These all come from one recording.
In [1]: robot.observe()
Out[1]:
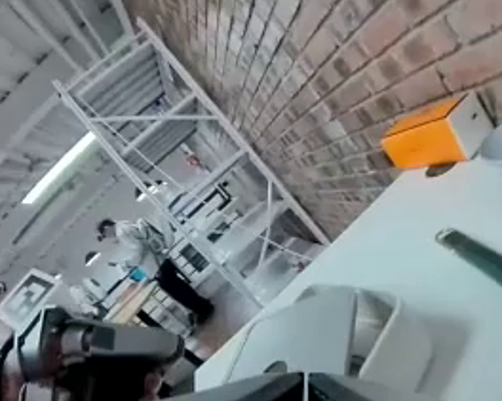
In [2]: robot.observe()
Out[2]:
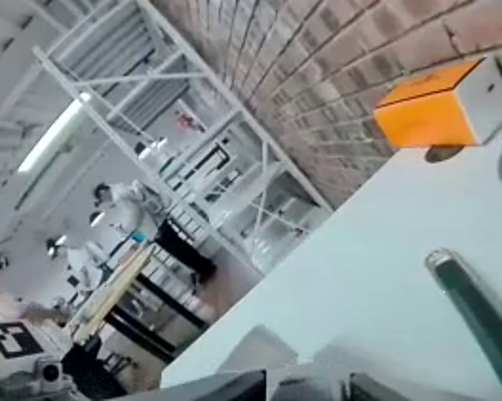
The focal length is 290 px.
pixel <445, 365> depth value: 0.4 ft
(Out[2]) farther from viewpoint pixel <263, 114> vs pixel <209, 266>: Pixel <209, 266>
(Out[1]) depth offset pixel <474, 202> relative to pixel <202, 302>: -9.4 ft
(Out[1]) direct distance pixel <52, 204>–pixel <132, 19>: 10.9 ft
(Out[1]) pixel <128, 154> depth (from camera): 5.2 ft
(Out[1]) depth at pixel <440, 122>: 1.1 ft
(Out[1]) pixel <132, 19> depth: 6.3 ft
